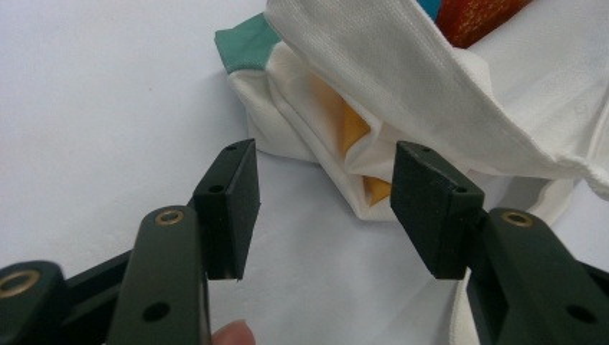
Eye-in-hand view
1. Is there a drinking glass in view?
No, there isn't one.
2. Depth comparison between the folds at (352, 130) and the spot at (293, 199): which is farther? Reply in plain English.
It would be the spot at (293, 199).
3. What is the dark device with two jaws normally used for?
Gripping and picking things up.
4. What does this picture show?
A dark two-jawed gripper is held over a crumpled, mostly white piece of fabric with green, orange and reddish parts, on a pale surface.
